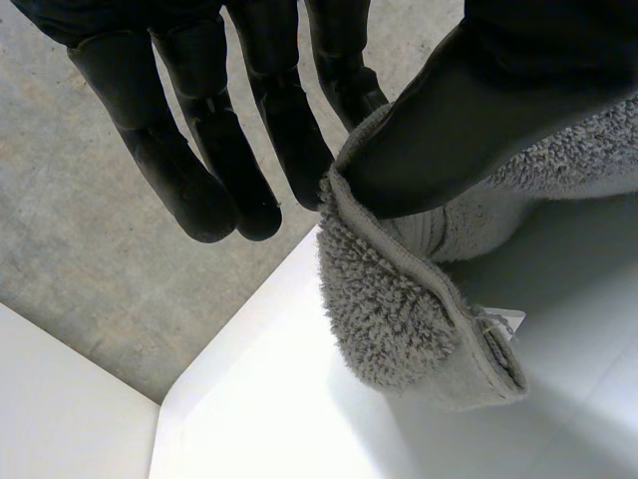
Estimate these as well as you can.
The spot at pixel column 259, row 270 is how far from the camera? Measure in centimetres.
67.6cm
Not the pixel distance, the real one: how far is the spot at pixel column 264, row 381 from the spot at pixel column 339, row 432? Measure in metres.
0.157m
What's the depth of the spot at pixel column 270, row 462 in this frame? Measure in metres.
0.306m
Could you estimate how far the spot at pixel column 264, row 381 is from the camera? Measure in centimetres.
41.1cm
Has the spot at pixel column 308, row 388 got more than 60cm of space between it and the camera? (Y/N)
N
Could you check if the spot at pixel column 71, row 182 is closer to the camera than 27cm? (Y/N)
N
